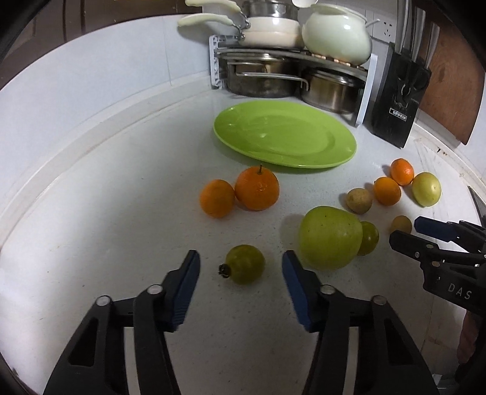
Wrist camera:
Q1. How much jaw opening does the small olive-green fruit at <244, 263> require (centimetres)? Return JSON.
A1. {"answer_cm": 2.9}

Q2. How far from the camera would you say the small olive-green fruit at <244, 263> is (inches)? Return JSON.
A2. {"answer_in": 4.7}

